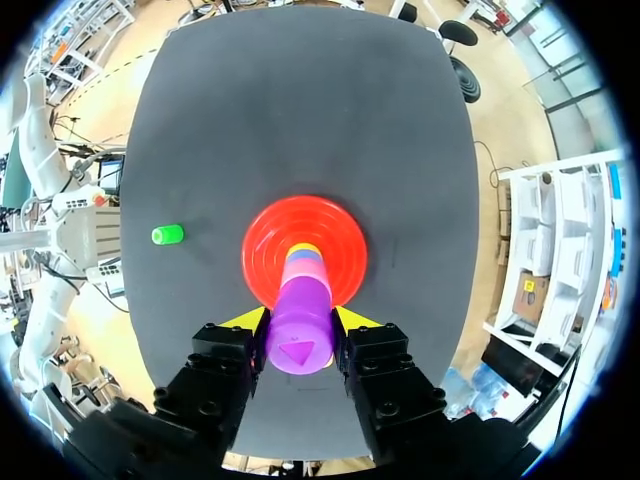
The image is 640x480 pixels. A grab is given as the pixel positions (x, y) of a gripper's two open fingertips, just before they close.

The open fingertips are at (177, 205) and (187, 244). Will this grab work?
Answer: No

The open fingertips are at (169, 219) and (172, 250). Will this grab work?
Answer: Yes

